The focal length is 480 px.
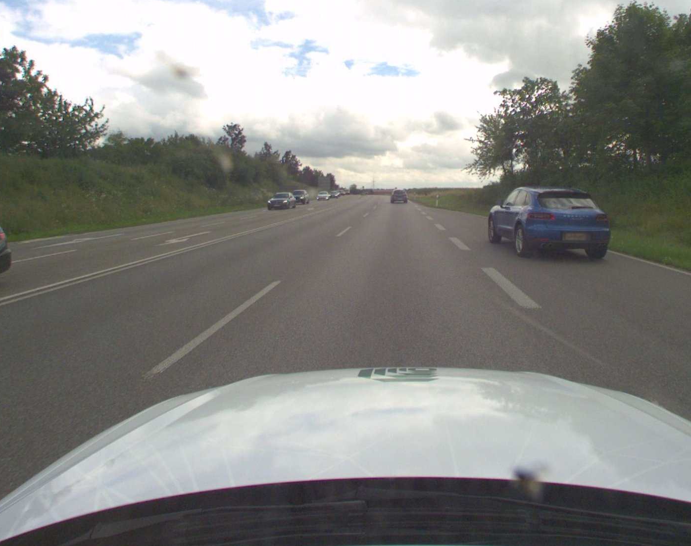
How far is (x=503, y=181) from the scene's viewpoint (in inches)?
1494

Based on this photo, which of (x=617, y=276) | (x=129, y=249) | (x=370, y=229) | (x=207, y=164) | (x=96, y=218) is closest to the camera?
(x=617, y=276)

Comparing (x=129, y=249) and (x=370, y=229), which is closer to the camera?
(x=129, y=249)

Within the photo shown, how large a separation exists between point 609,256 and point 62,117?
42.3 metres

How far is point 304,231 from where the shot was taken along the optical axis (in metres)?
18.6

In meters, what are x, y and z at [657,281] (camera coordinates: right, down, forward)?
(5.18, 0.17, 7.63)

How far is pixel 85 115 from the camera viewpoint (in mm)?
36854

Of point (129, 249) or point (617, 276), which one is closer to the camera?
point (617, 276)

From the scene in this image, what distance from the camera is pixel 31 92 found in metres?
32.9

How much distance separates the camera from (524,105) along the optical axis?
32.7m

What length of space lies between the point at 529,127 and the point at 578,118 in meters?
3.47

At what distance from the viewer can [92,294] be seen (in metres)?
7.94

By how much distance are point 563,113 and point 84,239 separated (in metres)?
28.7

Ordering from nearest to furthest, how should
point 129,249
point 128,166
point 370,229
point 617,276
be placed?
point 617,276 < point 129,249 < point 370,229 < point 128,166

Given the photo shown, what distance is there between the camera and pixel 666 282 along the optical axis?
762cm

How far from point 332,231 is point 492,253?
768cm

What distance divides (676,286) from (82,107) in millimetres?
41656

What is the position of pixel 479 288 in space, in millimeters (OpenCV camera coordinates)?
(2054, 229, 7249)

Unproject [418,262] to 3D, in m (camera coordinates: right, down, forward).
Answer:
(1.54, -0.23, 9.93)

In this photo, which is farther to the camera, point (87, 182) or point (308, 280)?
point (87, 182)

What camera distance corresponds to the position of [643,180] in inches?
823

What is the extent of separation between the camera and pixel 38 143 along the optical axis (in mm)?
37502

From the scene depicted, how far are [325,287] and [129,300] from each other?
2773 mm
